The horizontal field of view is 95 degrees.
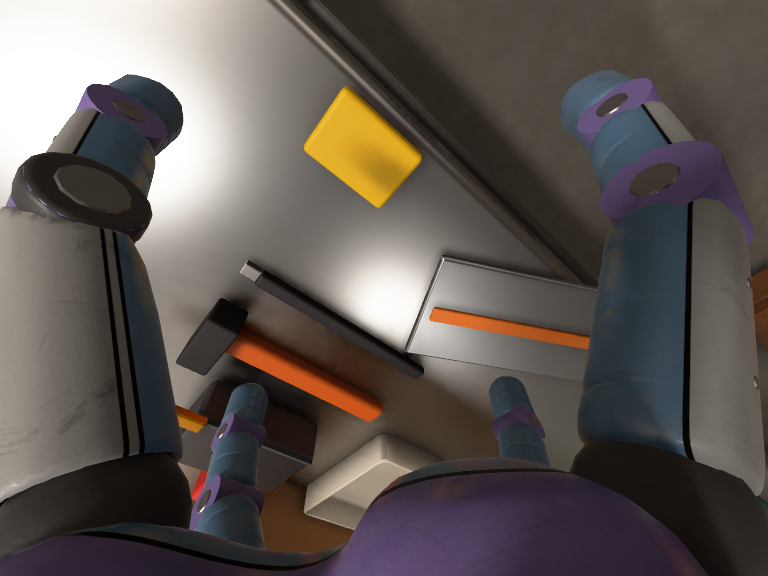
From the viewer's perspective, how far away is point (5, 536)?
0.040 m

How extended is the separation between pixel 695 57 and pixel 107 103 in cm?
138.9

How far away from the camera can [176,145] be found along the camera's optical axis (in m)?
0.252

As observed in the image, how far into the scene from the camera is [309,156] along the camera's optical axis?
259mm

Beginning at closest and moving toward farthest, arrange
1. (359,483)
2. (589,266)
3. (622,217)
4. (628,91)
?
(622,217) → (628,91) → (359,483) → (589,266)

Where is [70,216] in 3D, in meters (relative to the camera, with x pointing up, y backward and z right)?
(0.013, -0.065, -0.058)

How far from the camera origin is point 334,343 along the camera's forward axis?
0.367 metres

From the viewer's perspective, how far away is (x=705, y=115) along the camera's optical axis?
41.01 inches

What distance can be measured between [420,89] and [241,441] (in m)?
1.040

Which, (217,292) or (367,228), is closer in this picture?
(367,228)

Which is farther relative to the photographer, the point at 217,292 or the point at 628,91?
the point at 217,292

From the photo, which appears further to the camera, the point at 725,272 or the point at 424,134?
the point at 424,134

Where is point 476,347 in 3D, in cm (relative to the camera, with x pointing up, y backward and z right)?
(-6.2, -36.5, 9.6)

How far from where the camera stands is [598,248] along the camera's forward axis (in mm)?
1290

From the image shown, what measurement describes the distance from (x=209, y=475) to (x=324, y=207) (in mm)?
196

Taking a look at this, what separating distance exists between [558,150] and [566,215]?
9.17 inches

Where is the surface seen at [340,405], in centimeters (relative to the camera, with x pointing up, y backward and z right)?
(-13.3, -39.7, -4.9)

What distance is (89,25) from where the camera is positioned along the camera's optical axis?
212mm

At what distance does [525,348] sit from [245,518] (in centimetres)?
31.0

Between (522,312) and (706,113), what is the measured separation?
3.950 ft

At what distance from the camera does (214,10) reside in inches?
8.27

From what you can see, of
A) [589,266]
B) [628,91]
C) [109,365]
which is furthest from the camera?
[589,266]

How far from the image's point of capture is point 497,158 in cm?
109.5
